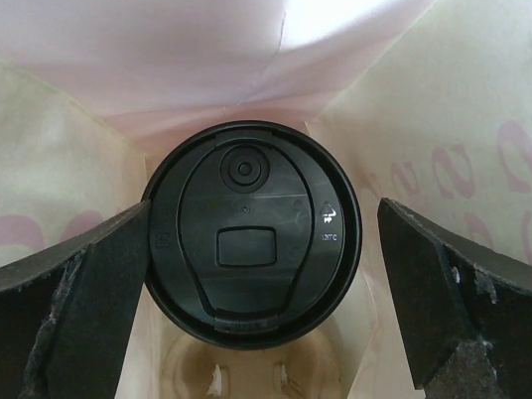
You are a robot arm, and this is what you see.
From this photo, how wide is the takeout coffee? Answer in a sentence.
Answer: I'd say 7.5 cm.
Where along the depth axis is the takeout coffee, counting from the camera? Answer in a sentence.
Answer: That's 13.9 cm.
